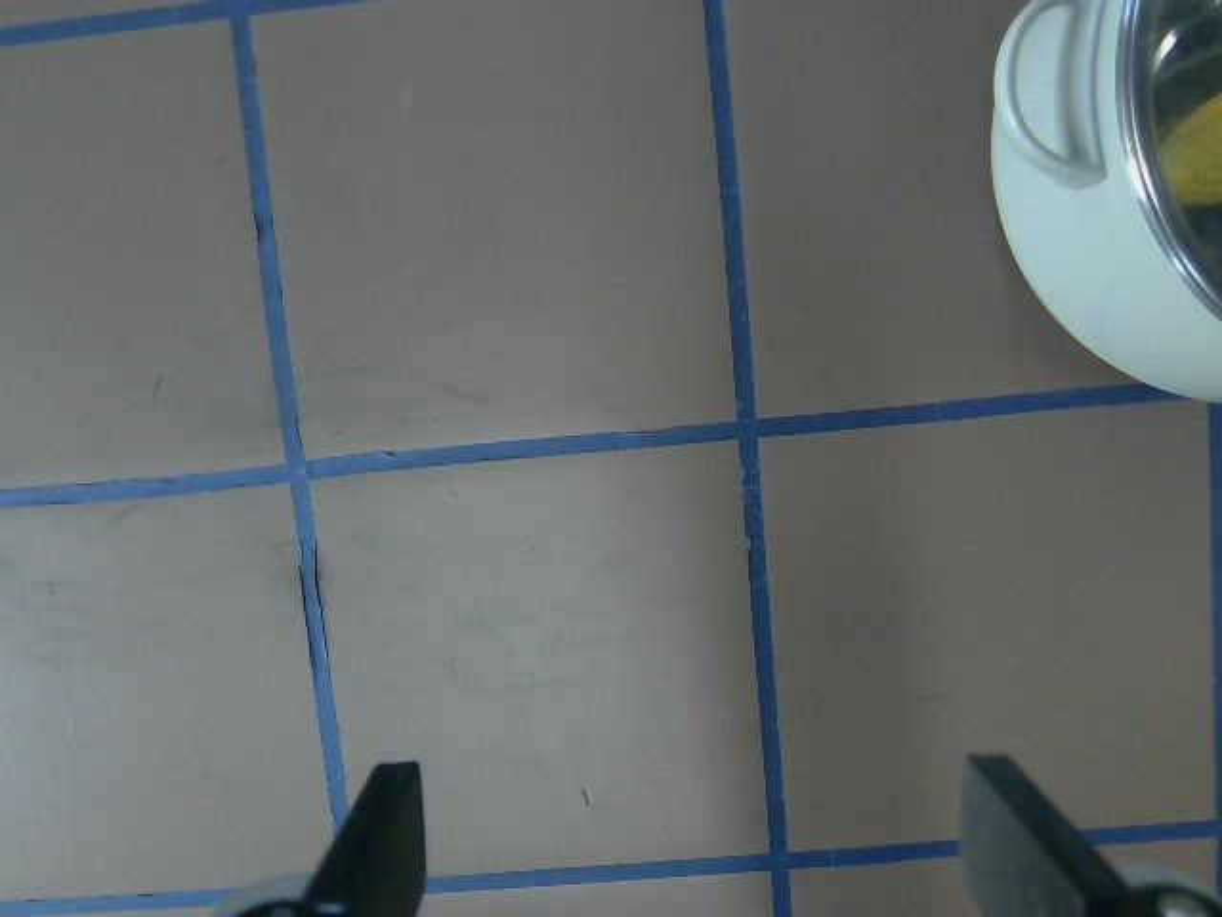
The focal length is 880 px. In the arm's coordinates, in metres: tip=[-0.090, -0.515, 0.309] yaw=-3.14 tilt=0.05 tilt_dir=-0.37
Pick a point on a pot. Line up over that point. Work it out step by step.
Pot: pixel (1104, 85)
Spot straight below the gripper: (666, 519)
Error right in the image ≈ 0.156 m
Error up in the image ≈ 0.177 m
Image right, in the arm's axes = (cos(yaw), sin(yaw)) = (cos(-3.14), sin(-3.14)) = (-1.000, -0.002)
Image up, in the arm's axes = (-sin(yaw), cos(yaw)) = (0.002, -1.000)
Move = error right × image right + error up × image up = 0.156 × (-1.000, -0.002) + 0.177 × (0.002, -1.000) = (-0.156, -0.177) m
New position = tip + move = (-0.090, -0.515) + (-0.156, -0.177) = (-0.246, -0.692) m
Length of the move = √((-0.156)² + (-0.177)²) = 0.236 m
Lined up already (within 0.02 m)? 0.236 ≥ 0.02, so no
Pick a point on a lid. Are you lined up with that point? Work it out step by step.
Lid: pixel (1186, 144)
Spot straight below the gripper: (666, 519)
Error right in the image ≈ 0.210 m
Error up in the image ≈ 0.167 m
Image right, in the arm's axes = (cos(yaw), sin(yaw)) = (cos(-3.14), sin(-3.14)) = (-1.000, -0.002)
Image up, in the arm's axes = (-sin(yaw), cos(yaw)) = (0.002, -1.000)
Move = error right × image right + error up × image up = 0.210 × (-1.000, -0.002) + 0.167 × (0.002, -1.000) = (-0.210, -0.167) m
New position = tip + move = (-0.090, -0.515) + (-0.210, -0.167) = (-0.300, -0.682) m
Length of the move = √((-0.210)² + (-0.167)²) = 0.268 m
Lined up (within 0.02 m)? 0.268 ≥ 0.02, so no
